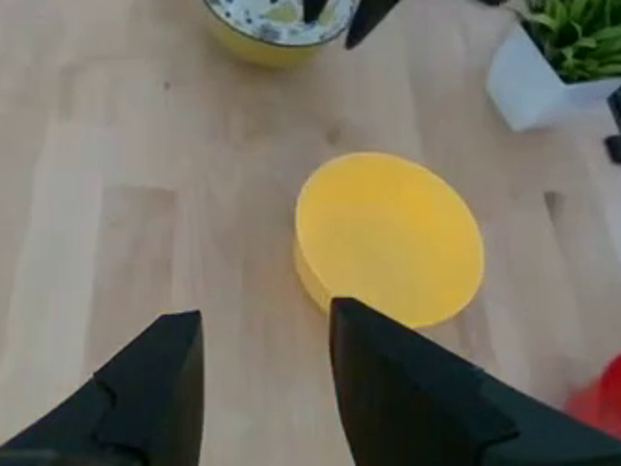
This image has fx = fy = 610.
The segment joining the yellow bowl at pixel (388, 236) and pixel (442, 167) has a length of 9.1 cm.
The camera's distance to the yellow bowl at pixel (388, 236) comes out to 43.0 cm.
Measured from the camera, pixel (360, 268) is 41.2 cm away.
Measured from the camera, the small green plant at pixel (614, 0) is 42.9 cm away.
Pixel (442, 167) lies at roughly 48.7 cm from the camera.
